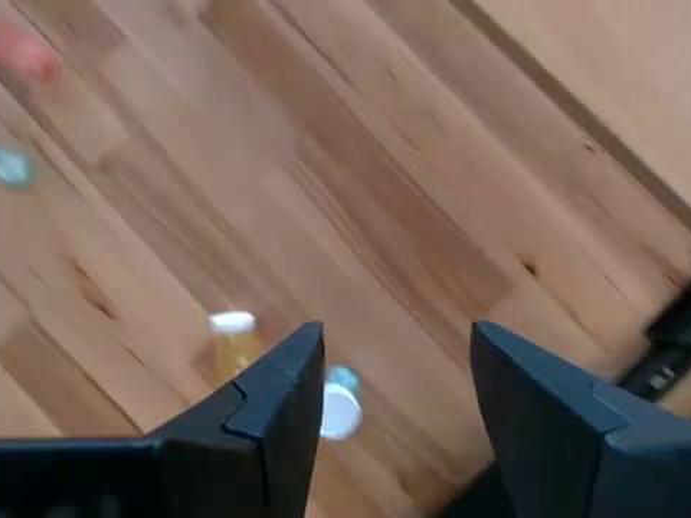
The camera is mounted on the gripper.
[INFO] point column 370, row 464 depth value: 32 cm.
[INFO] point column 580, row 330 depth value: 31 cm.
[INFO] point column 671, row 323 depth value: 29 cm.
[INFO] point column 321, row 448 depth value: 32 cm.
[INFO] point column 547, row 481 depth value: 7 cm.
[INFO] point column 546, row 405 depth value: 7 cm.
